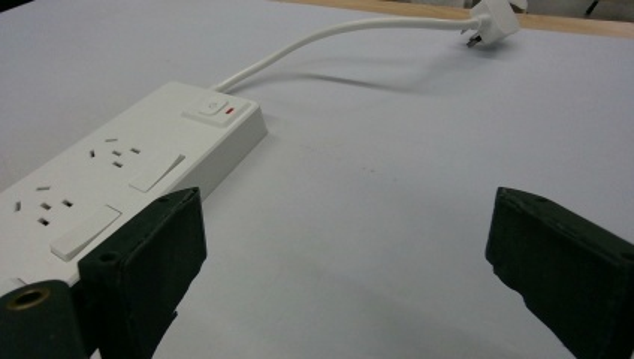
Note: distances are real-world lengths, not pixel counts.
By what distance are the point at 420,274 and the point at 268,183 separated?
10.0 centimetres

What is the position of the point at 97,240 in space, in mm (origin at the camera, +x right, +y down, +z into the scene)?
(-99, 28, 147)

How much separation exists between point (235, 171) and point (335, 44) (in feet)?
0.600

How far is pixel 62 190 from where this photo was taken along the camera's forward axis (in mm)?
171

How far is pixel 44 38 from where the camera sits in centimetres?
39.7

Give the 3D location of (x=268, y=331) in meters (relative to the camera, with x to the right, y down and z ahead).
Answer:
(-0.020, 0.064, 0.136)

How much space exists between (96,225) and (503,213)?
16.7 centimetres

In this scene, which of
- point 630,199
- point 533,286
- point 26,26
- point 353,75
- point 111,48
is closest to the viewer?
point 533,286

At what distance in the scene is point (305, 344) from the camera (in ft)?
0.430

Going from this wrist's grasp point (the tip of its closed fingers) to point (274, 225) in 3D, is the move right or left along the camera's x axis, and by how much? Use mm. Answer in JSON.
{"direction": "left", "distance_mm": 31}

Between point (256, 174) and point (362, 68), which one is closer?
point (256, 174)

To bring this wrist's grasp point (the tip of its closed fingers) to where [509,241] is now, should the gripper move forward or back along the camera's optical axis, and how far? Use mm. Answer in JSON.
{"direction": "back", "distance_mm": 27}

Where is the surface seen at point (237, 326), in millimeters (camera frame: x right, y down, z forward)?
(-34, 63, 139)

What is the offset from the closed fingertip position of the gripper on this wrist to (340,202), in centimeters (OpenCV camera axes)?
(0.4, 0.6, 6.8)

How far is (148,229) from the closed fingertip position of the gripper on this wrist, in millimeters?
62

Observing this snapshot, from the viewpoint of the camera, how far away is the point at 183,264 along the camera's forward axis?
8.0cm

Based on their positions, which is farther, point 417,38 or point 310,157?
point 417,38

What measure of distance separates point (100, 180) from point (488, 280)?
200 millimetres

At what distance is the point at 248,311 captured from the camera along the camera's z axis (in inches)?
5.62

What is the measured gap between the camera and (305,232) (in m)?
0.169

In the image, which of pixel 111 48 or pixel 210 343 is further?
pixel 111 48

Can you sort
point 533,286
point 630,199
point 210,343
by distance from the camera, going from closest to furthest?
point 533,286, point 210,343, point 630,199

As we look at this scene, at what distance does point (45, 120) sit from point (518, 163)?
35.2cm

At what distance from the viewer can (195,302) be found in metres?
0.147

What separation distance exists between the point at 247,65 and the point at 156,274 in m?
0.267

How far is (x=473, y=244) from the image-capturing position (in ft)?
0.510

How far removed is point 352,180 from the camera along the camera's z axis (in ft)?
0.629
